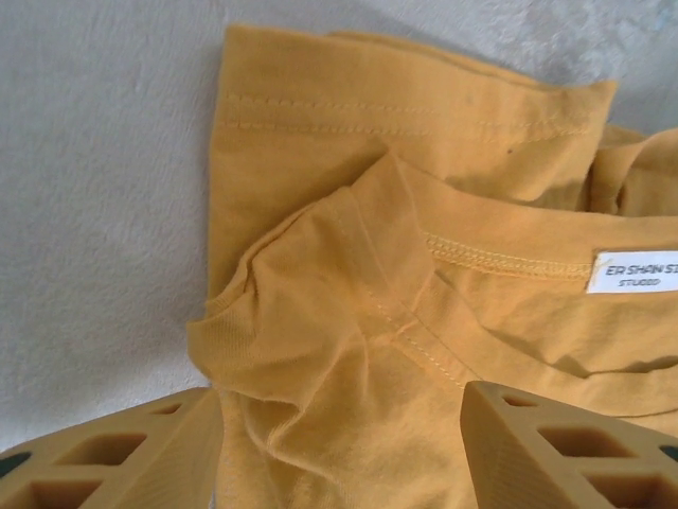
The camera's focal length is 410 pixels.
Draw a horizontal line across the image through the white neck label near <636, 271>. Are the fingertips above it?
No.

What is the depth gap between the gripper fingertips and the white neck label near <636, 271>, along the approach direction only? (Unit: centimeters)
About 6.9cm.

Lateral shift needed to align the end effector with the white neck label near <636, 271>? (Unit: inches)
Right 4.5in.

